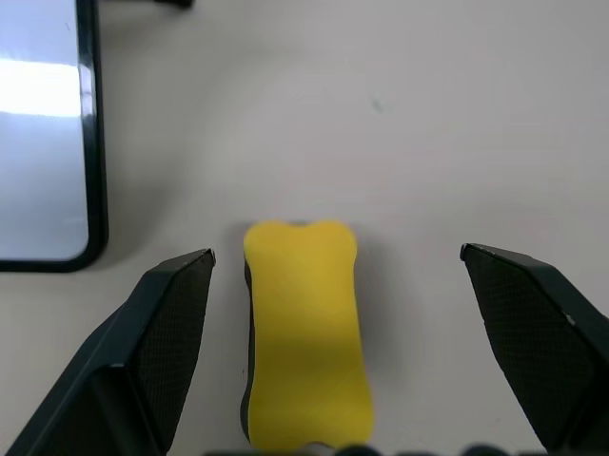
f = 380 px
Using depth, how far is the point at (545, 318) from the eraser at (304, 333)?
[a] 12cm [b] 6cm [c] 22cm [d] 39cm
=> b
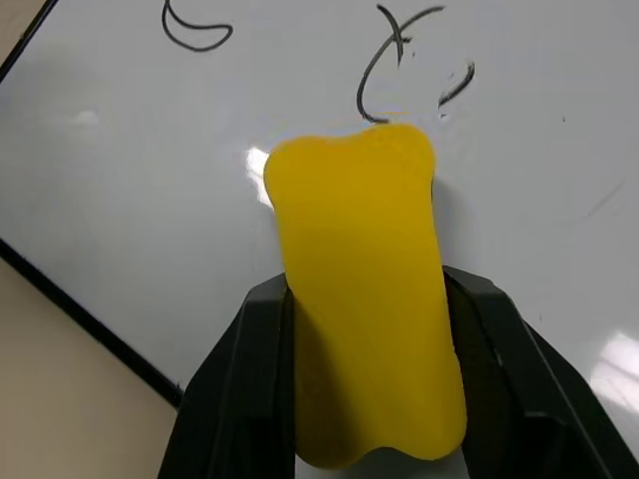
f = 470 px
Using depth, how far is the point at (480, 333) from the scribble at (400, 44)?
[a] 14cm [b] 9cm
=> b
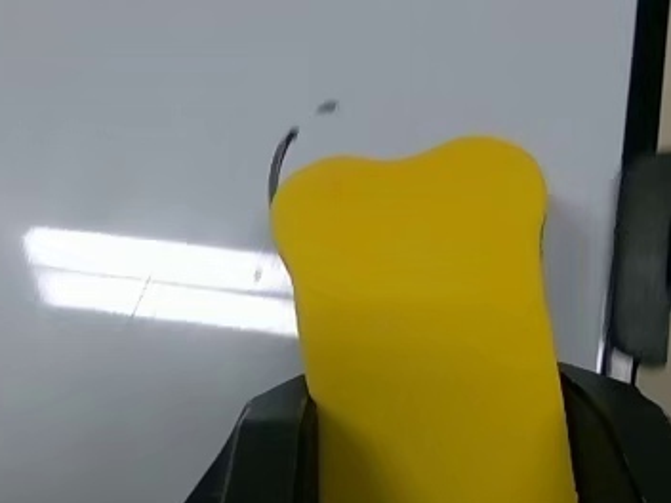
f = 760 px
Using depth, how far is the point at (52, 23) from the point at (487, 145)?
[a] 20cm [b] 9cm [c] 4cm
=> b
